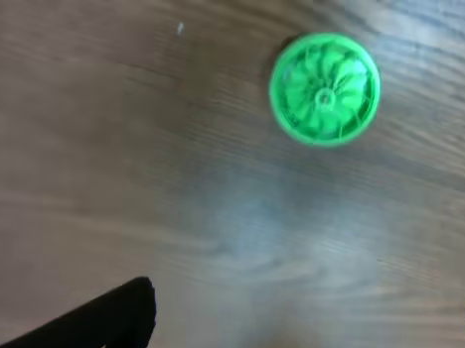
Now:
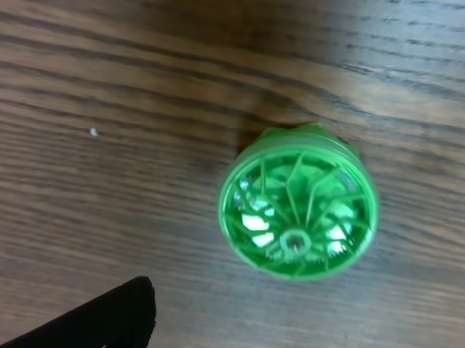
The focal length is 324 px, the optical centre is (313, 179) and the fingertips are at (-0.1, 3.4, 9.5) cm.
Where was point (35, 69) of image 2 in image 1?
out of view
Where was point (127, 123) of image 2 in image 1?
[206, 23]
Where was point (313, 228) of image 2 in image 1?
[337, 93]
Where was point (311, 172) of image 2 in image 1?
[338, 57]
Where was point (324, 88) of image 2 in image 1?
[350, 9]
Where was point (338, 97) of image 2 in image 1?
[359, 17]
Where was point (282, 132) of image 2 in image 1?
[319, 34]
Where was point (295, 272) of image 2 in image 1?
[316, 135]
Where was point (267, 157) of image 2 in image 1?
[311, 42]
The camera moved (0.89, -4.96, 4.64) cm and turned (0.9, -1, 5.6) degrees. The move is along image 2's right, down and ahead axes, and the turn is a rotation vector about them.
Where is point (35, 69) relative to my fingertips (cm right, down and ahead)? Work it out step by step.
In image 1: out of view, so can't triangulate
Estimated depth ≈ 10.6 cm
Right of the camera = (x − centre x) × depth / focal length = (35 − 313) × 10.6 / 324 = -9.1 cm
Down from the camera = (y − centre y) × depth / focal length = (69 − 179) × 10.6 / 324 = -3.6 cm
Offset = (right, down, depth) − fingertips = (-9.1, -3.6, 10.6) − (-0.1, 3.4, 9.5) = (-9.0, -7.0, 1.1) cm
Between the fingers? no
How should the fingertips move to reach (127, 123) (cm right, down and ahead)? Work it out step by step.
In image 1: (206, 23)
Lens distortion: small
Corrected for the turn = (206, 23) rotated by (-0.9, 1, -5.6) degrees = (199, 41)
Parallax in y = 41 − 123 = -82 px
Pixels from centre = 41 − 179 = -138 px
Depth = (focal length × move down − pixels from centre × move ahead) / parallax = (324 × (-4.96) − (-138) × 4.64) / (-82) = (-1607.04 − (-640.32)) / (-82) = -966.72 / (-82) = 11.8 cm
Right of the camera = (x − centre x) × depth / focal length = (127 − 313) × 11.8 / 324 = -6.8 cm
Down from the camera = (y − centre y) × depth / focal length = (123 − 179) × 11.8 / 324 = -2.0 cm
Offset = (right, down, depth) − fingertips = (-6.8, -2.0, 11.8) − (-0.1, 3.4, 9.5) = (-6.7, -5.4, 2.3) cm
Between the fingers? no
